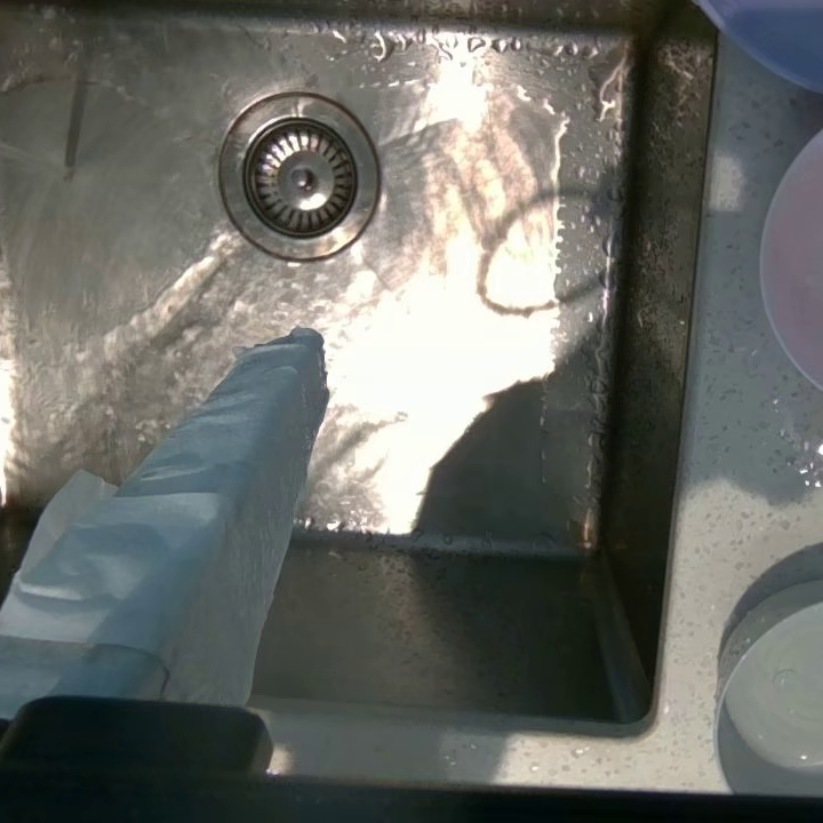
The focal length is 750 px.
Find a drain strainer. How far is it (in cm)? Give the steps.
Position in the image: (298, 161)
Edge pixels: (293, 93), (304, 259)
Size in the image = sqrt((304 - 293)**2 + (259 - 93)**2) = 166 px
True size ~ 11.7 cm
Depth = focal length * true size / size in the image = 750 * 11.7 / 166 = 52.9 cm
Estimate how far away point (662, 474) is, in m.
0.369
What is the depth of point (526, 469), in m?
0.553
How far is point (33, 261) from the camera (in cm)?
54.7
